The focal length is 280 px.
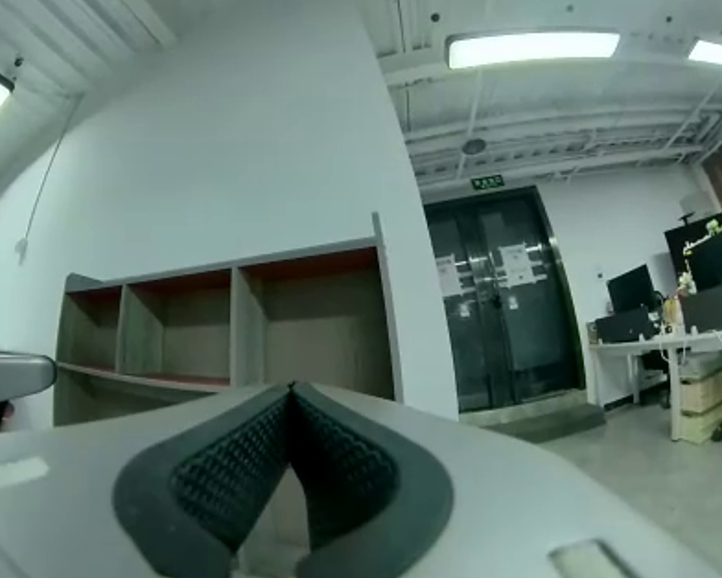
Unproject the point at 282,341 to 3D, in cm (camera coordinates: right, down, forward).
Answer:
(-15.1, 10.7, 53.5)

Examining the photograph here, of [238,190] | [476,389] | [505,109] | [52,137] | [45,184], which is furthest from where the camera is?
[476,389]

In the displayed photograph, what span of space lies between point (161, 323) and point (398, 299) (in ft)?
1.841

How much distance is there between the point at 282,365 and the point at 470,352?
9.383 ft

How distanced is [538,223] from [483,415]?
2175 mm

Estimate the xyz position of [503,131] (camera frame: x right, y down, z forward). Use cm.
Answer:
(130.8, -131.3, 216.9)

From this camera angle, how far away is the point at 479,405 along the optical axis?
2.896 meters

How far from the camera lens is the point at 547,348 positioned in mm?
2892

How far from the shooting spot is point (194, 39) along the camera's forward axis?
87.5cm

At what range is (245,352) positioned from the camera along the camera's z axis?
444mm

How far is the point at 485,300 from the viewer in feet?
10.070

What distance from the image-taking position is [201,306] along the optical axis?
0.575m

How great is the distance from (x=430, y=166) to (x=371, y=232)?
2635 mm

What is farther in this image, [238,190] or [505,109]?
[505,109]

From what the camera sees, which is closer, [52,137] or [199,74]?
[199,74]

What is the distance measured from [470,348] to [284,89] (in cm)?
298.2

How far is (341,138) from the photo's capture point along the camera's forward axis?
2.022 ft

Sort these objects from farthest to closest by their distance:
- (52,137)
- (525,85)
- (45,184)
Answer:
(525,85) > (52,137) > (45,184)

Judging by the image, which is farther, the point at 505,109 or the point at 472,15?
the point at 505,109

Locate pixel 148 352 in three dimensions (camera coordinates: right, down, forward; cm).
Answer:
(-48.0, 16.4, 52.3)

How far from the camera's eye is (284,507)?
467mm

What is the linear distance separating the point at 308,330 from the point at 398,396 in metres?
0.225

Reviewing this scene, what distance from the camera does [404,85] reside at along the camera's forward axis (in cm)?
171.8
